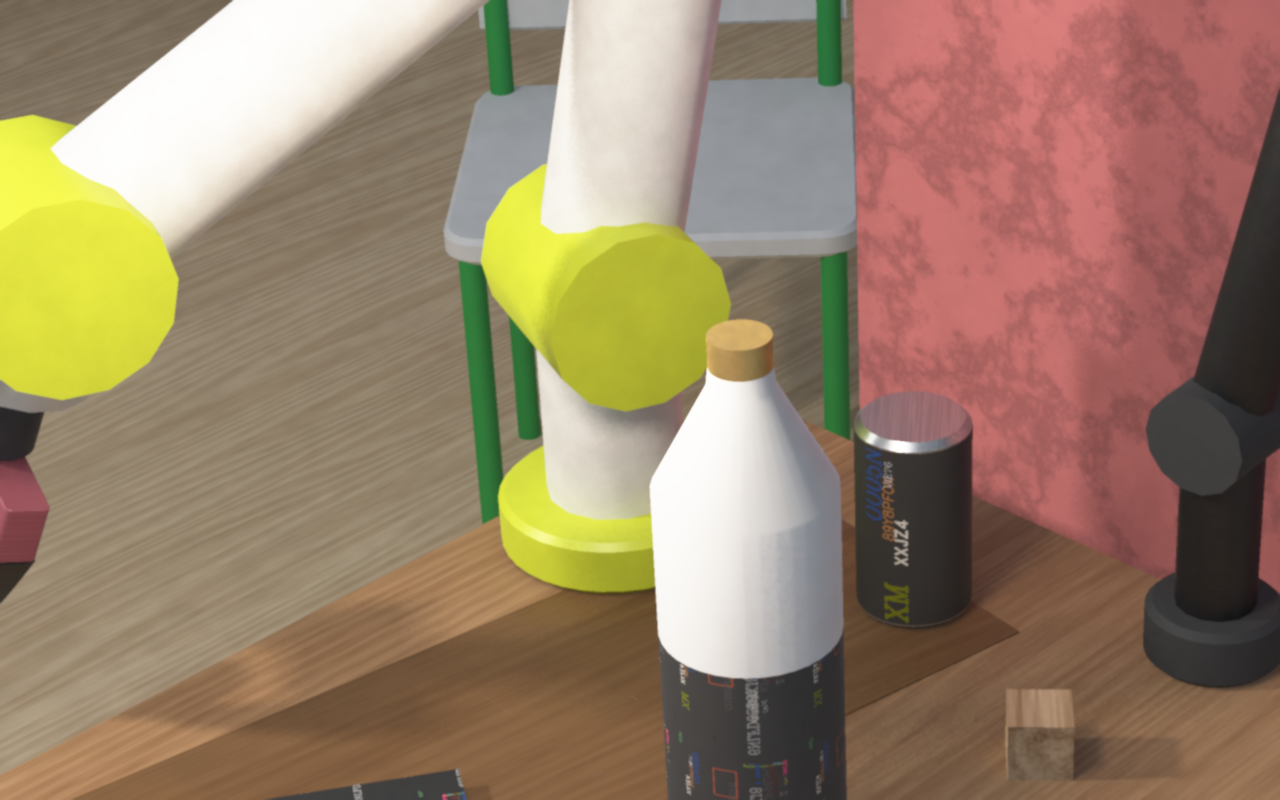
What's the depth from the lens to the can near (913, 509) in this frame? Roughly 1.58 meters
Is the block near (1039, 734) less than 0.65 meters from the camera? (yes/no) No
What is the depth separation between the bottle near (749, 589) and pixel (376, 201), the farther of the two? Roughly 2.88 meters
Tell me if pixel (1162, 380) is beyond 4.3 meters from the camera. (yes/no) No
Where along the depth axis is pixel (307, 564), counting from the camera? Roughly 3.31 meters
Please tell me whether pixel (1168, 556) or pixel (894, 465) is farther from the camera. Pixel (1168, 556)
